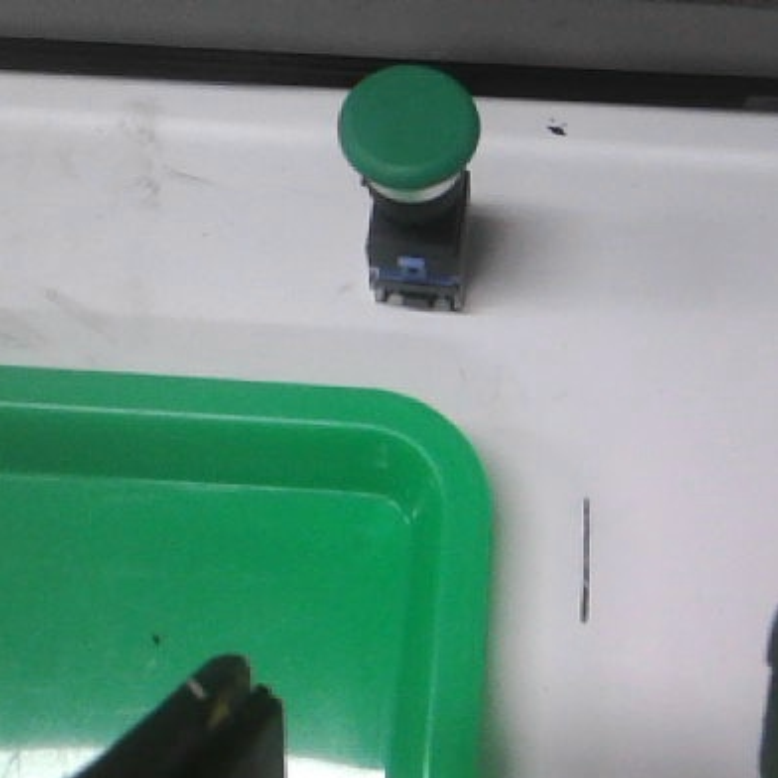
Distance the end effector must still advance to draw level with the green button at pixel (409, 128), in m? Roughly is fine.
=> about 0.18 m
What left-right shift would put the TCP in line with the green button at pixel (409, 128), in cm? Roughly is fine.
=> left 3 cm
